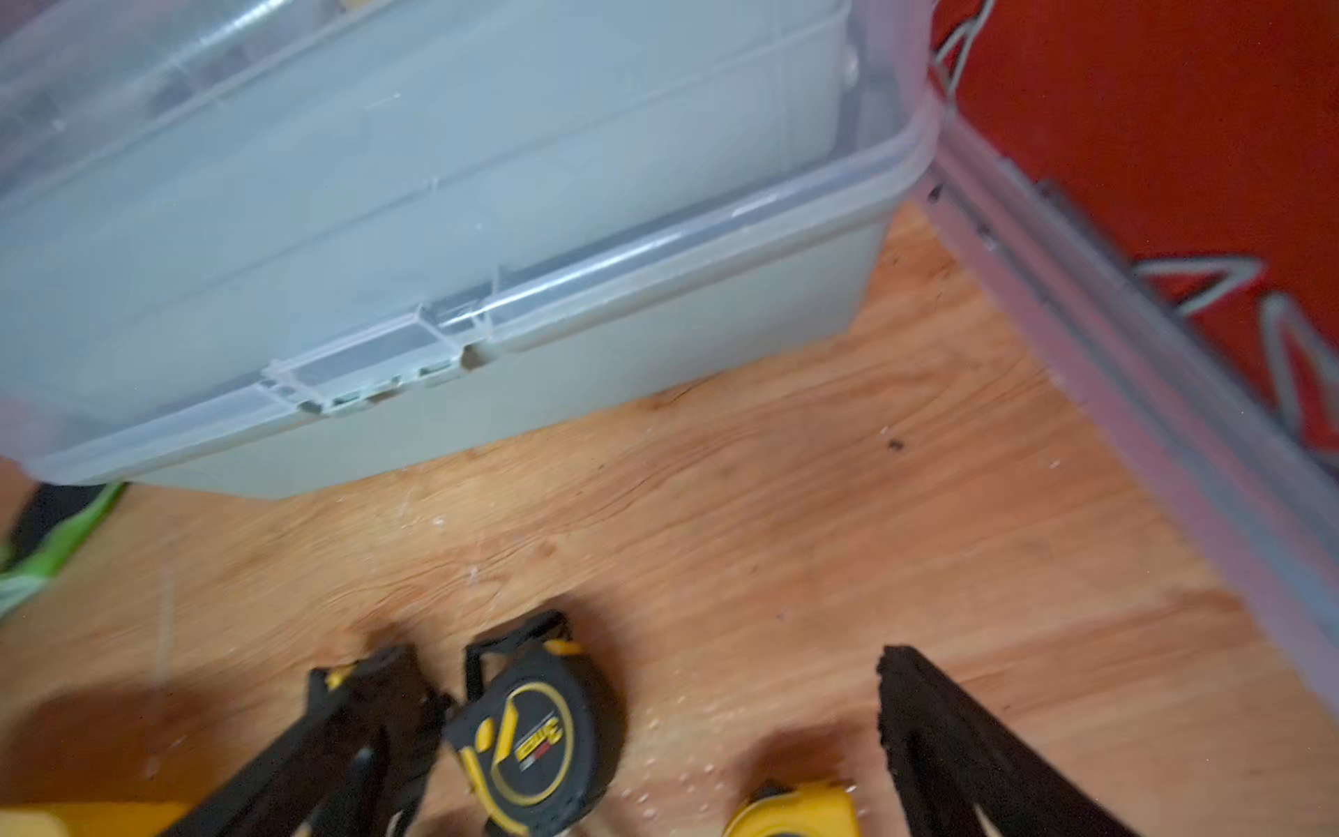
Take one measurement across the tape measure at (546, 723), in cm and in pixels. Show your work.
Physical span ≈ 6.8 cm
Opposite edges: (462, 764), (613, 692)
Span in pixels = √((613 − 462)² + (764 − 692)²) = 167 px
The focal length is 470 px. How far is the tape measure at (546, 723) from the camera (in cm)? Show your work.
Depth = focal length × physical span / span in pixels = 470 × 6.8 / 167 = 19.1 cm
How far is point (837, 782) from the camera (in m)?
0.185
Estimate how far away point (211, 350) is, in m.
0.205
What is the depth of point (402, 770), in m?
0.090
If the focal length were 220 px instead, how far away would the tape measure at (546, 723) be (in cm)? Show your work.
Depth = focal length × physical span / span in pixels = 220 × 6.8 / 167 = 9.0 cm
